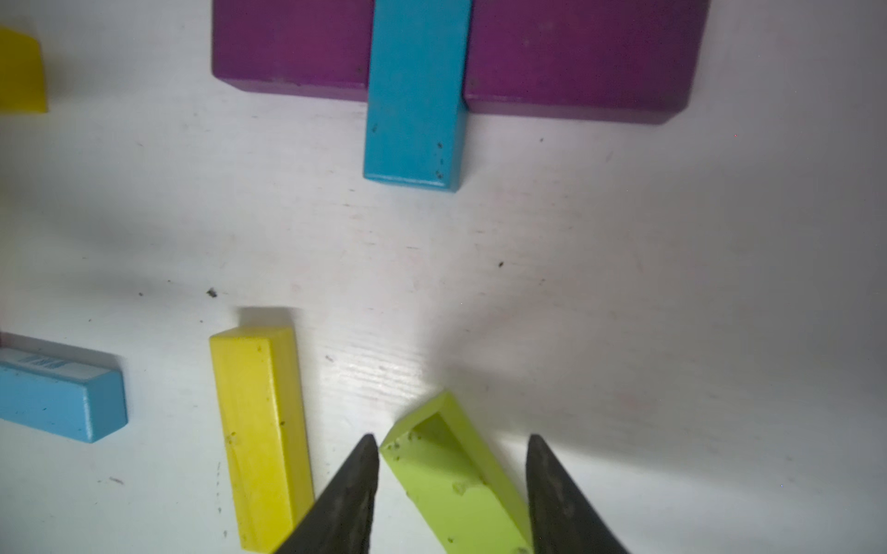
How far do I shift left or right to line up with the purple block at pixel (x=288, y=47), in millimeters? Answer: Looks like 53 mm left.
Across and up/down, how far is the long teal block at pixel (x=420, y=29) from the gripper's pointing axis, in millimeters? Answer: You'd move 8 mm left and 108 mm up.
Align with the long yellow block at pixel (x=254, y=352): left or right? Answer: left
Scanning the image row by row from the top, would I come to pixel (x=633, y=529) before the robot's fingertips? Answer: No.
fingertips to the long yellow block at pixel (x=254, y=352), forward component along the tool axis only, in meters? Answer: Something like 0.031 m.
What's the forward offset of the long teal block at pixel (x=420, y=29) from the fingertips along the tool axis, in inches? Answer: About 2.0 in, forward only.
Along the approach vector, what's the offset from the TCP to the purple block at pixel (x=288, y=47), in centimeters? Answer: Approx. 6.0 cm.
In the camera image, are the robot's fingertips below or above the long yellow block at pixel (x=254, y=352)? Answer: The robot's fingertips appear below the long yellow block at pixel (x=254, y=352) in the camera image.
